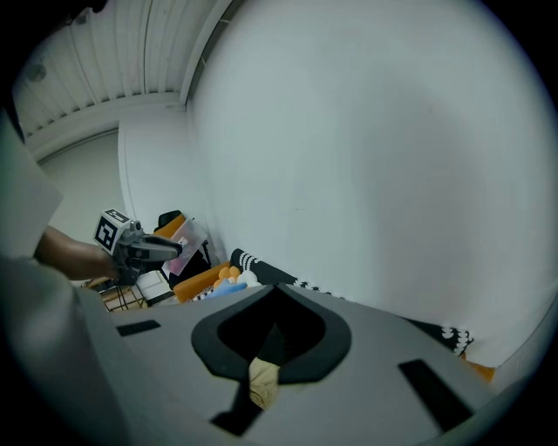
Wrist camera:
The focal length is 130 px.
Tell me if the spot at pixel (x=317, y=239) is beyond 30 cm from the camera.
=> yes
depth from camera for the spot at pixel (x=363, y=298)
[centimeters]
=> 40.1 cm
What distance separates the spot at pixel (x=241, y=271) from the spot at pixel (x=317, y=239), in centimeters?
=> 81.8 cm
